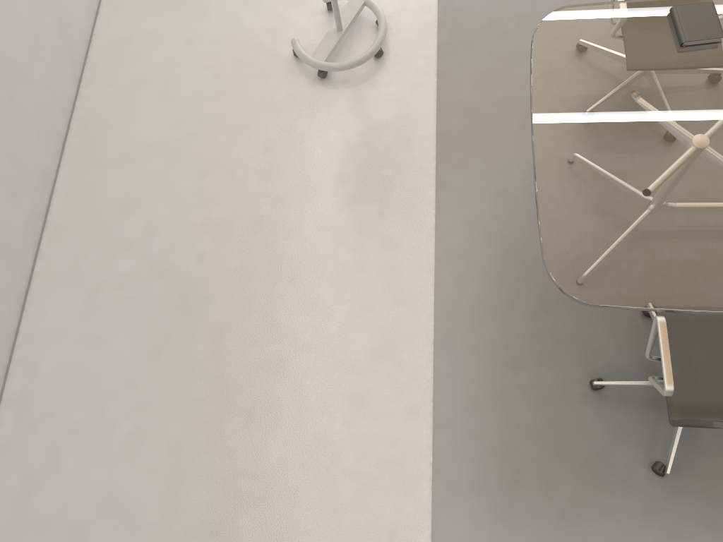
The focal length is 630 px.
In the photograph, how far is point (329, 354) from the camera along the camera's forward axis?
9.68 ft

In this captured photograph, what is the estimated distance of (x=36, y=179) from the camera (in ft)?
10.9

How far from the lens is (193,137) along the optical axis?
3474 mm

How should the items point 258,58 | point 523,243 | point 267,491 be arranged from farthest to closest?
point 258,58 → point 523,243 → point 267,491

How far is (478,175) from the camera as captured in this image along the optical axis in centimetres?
319

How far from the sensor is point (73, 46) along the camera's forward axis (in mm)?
3637

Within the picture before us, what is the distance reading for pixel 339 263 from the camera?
3109 millimetres

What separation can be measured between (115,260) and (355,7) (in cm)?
192

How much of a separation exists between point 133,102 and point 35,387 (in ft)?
5.44

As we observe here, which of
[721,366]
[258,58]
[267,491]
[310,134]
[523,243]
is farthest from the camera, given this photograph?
[258,58]

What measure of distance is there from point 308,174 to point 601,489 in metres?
2.04

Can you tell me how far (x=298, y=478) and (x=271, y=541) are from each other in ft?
0.92

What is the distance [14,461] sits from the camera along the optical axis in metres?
2.94

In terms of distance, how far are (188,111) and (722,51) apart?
263 centimetres

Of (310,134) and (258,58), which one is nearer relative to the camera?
(310,134)

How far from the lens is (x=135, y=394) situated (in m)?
2.99

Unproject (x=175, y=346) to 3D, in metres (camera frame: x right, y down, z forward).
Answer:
(-0.91, 0.37, 3.05)

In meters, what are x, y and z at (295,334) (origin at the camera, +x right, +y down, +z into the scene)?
(-0.32, 0.30, 3.01)

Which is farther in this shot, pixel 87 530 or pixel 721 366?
pixel 87 530

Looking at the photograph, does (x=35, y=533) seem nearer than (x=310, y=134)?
Yes

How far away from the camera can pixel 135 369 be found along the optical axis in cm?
303

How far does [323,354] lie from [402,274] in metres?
0.54

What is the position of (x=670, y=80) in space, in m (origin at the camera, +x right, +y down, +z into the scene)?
(1.20, -0.74, 2.44)
